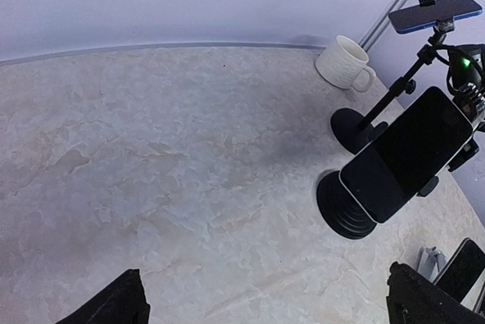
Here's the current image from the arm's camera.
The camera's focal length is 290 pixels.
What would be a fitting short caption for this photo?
Phones on stands beside a white mug

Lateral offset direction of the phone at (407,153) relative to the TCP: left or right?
right

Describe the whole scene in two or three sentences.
A pale, marble-patterned surface fills most of the view, with a plain light wall behind it. On the right are phones held on dark stands, with a white mug lying on its side near the back. Dark gripper parts poke in at the bottom edge.

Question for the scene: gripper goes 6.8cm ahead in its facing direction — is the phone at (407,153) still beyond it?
yes

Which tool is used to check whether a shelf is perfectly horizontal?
A spirit level

